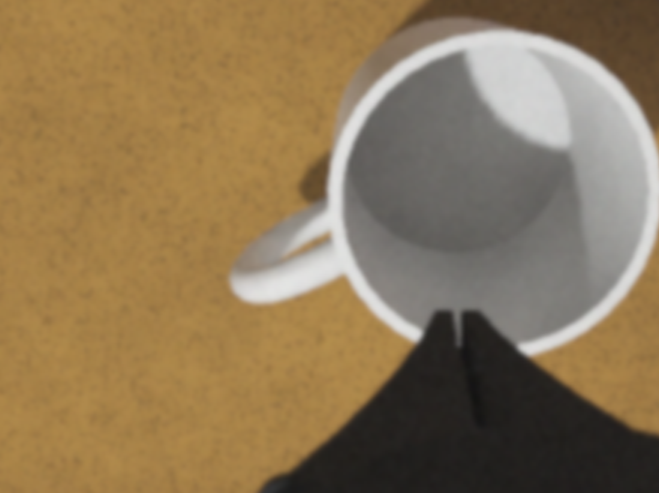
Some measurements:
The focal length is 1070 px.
[request] Could you work out the distance between the spot at (410, 278) and the mug at (476, 187)? Round it. Use a full sentence.
[reply] The actual distance between the spot at (410, 278) and the mug at (476, 187) is close to 0.06m.
[request] How far from the camera would you say the mug at (476, 187) is? Round it. Use a full sentence.
[reply] The estimated depth of the mug at (476, 187) from the camera is 0.36m.
[request] What's the range from the camera to the spot at (145, 70)? Round it. Use a full sentence.
[reply] Measured from the camera, the spot at (145, 70) is 0.36m away.
[request] What is the true 3D distance from the spot at (145, 70) to the spot at (230, 10)? Round it. Tell me briefly.
[reply] Straight-line distance, the spot at (145, 70) to the spot at (230, 10): 0.03m.
[request] Does the spot at (254, 1) fall at a range of less than 0.2m from the camera? Reply YES or NO.
[reply] NO
[request] How far are the spot at (254, 1) and the spot at (269, 437) from each other? Round it. Use a full sentence.
[reply] The estimated distance from the spot at (269, 437) to the spot at (254, 1) is 0.15m.
[request] How far off is the spot at (269, 437) from whoever took this picture? Round it. Use a full sentence.
[reply] The range from the camera to the spot at (269, 437) is 0.39m.
[request] Find the real distance, not the image one, between the spot at (461, 266) and the spot at (485, 181). Round it. Use a full sentence.
[reply] The real-world distance between the spot at (461, 266) and the spot at (485, 181) is approximately 0.03m.
